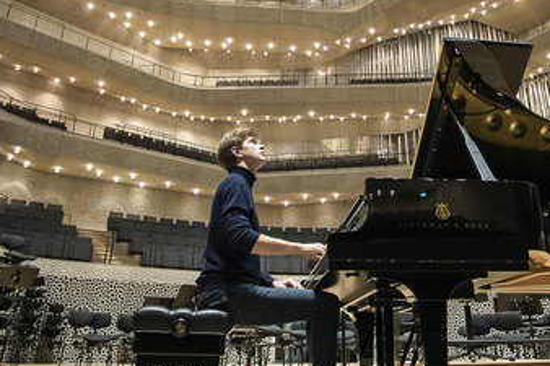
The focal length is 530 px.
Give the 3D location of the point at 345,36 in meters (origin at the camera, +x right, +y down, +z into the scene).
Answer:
(2.62, -5.36, 18.49)

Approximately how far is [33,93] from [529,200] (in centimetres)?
1805

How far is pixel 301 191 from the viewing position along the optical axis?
1784 cm

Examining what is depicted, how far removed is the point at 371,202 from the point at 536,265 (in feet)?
2.70

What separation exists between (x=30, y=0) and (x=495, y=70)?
57.6 ft

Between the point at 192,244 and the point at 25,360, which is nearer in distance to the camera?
the point at 25,360

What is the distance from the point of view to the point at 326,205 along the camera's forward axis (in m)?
18.9

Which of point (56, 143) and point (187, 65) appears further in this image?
point (187, 65)

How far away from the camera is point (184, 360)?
2.58 metres

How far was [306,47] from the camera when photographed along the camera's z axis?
19.7 meters

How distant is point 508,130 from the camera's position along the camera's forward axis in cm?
256

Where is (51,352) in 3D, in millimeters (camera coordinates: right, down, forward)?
(-4242, 3167, 11228)

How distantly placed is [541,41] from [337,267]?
16186mm

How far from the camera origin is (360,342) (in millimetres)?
3445

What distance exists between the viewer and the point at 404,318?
786cm

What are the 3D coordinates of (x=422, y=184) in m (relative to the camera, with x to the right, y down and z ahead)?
(0.60, 0.00, 2.10)

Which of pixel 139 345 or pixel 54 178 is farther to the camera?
pixel 54 178

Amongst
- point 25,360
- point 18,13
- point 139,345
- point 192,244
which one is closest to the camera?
point 139,345

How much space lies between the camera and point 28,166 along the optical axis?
55.8ft

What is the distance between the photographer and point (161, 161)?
16868 millimetres

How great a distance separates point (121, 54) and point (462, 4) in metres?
12.0

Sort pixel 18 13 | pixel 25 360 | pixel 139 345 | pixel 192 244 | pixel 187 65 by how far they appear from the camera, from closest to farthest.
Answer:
pixel 139 345, pixel 25 360, pixel 192 244, pixel 18 13, pixel 187 65

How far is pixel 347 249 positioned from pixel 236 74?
1902cm
